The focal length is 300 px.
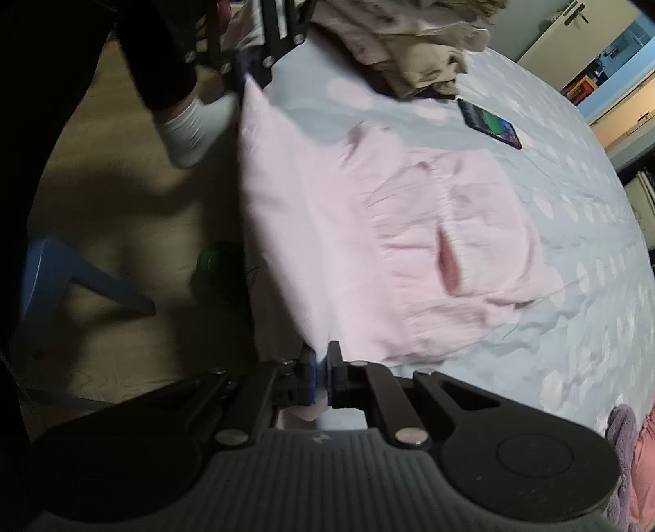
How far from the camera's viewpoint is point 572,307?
0.431m

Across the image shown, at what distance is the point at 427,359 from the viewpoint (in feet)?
0.977

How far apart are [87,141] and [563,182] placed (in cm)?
147.0

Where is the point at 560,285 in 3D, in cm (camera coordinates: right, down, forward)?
(43.1, 1.9, 43.2)

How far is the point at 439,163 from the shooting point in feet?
1.166

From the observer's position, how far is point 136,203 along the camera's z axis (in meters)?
0.753

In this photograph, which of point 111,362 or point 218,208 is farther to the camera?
point 218,208

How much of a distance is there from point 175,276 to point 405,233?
627 millimetres

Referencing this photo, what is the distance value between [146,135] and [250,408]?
108.0 cm

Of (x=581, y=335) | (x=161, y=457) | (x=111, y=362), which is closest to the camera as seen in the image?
(x=161, y=457)

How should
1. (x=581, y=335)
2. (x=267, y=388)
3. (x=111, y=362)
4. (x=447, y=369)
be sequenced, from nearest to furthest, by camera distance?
1. (x=267, y=388)
2. (x=447, y=369)
3. (x=581, y=335)
4. (x=111, y=362)

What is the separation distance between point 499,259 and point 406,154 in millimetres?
180

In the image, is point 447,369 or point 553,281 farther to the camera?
point 553,281

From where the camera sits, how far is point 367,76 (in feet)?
1.405

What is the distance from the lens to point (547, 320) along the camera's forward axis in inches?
15.52

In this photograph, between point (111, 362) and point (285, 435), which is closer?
point (285, 435)

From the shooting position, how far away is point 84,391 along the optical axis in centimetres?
56.1

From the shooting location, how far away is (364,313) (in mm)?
238

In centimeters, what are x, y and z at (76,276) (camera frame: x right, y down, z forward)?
(-34.5, 0.2, 32.4)

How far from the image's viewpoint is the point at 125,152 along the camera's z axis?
0.787 meters

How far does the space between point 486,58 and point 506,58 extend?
0.286 m

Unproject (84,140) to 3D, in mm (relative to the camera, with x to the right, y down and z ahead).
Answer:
(-847, -478, 752)

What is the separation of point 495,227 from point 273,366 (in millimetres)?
351
